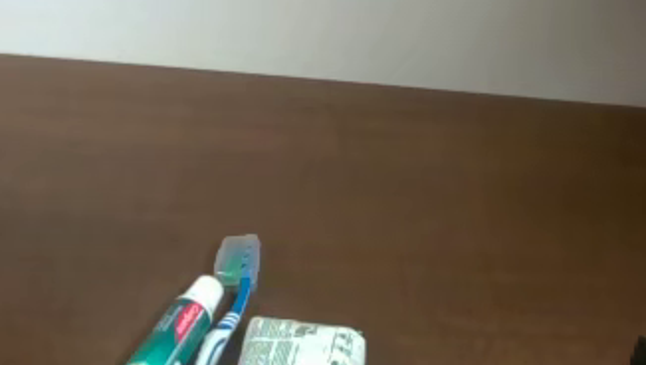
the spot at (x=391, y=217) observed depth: 44.9 cm
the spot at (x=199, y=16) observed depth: 58.5 cm
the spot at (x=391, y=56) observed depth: 63.2 cm
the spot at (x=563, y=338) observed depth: 37.5 cm
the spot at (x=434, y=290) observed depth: 39.1 cm
